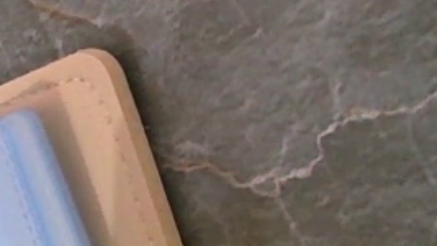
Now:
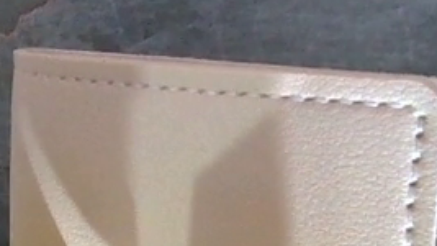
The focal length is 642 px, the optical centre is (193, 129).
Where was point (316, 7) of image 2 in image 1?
out of view
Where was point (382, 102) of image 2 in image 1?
moved
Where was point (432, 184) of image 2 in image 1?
moved
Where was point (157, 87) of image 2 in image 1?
moved
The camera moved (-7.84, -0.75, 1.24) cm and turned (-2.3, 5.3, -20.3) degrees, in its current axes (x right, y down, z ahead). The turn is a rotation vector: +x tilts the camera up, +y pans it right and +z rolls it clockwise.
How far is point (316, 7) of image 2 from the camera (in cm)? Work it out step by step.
In image 1: out of view, so can't triangulate
Depth by eye ≈ 10.1 cm
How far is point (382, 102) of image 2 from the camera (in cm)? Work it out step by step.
In image 1: it moved, so can't triangulate
Depth by eye ≈ 8.0 cm
